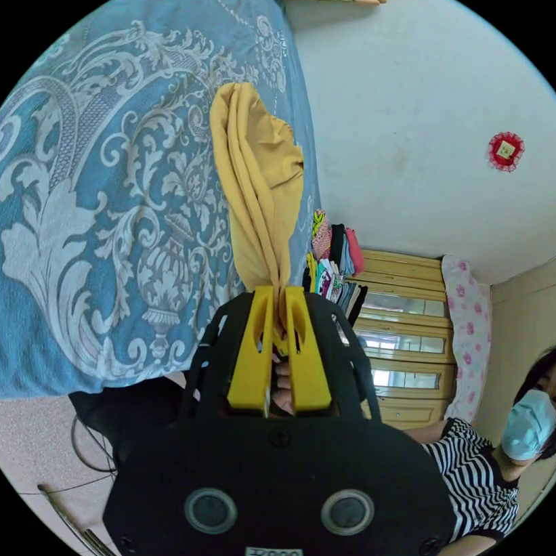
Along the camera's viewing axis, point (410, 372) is 1.55 m out.
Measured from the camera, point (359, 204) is 1.36 m away.
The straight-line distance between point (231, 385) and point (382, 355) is 2.10 m.
